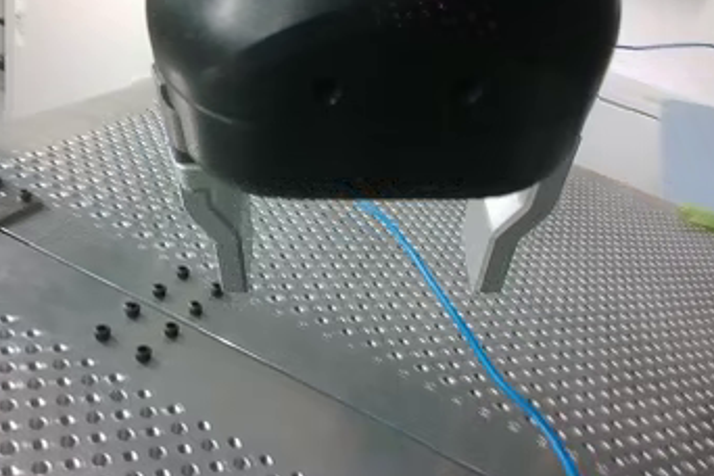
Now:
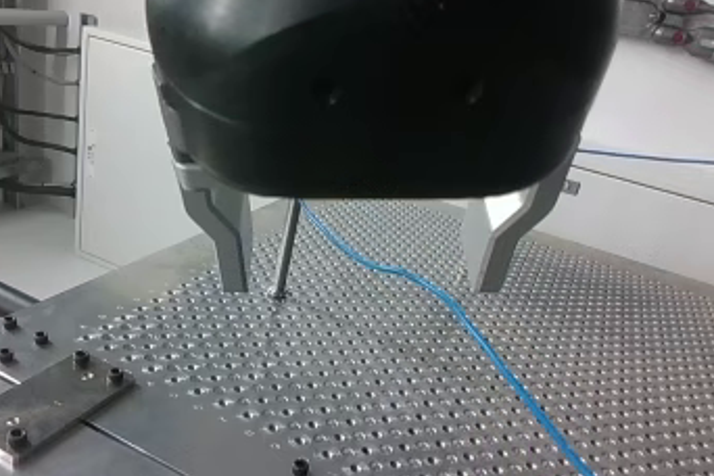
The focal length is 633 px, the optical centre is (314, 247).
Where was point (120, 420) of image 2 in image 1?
[27, 229]
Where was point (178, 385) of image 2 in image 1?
[82, 208]
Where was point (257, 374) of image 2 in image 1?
[155, 206]
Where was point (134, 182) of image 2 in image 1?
[65, 56]
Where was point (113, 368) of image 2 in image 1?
[23, 189]
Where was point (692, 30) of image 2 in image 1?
out of view
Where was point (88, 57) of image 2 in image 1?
out of view
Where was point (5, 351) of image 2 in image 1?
out of view
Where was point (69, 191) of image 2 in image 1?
out of view
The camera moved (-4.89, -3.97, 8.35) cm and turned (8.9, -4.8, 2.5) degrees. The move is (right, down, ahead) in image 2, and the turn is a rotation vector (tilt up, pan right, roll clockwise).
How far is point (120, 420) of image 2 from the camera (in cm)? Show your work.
Same point in image 1: (27, 229)
Lens distortion: small
With the camera's turn undone = (27, 229) rotated by (-8.9, 4.8, -2.5) degrees = (88, 338)
Parallax in y = 338 - 420 = -82 px
Pixels from centre = 338 - 247 = 91 px
Depth = (focal length × move down - pixels from centre × move ahead) / parallax = (633 × (-3.97) - 91 × 8.35) / (-82) = (-2513.01 - 759.85) / (-82) = -3272.86 / (-82) = 39.9 cm
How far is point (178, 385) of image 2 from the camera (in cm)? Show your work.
Same point in image 1: (82, 208)
Lens distortion: small
With the camera's turn undone = (82, 208) rotated by (-8.9, 4.8, -2.5) degrees = (141, 315)
Parallax in y = 315 - 385 = -70 px
Pixels from centre = 315 - 247 = 68 px
Depth = (focal length × move down - pixels from centre × move ahead) / parallax = (633 × (-3.97) - 68 × 8.35) / (-70) = (-2513.01 - 567.8) / (-70) = -3080.81 / (-70) = 44.0 cm
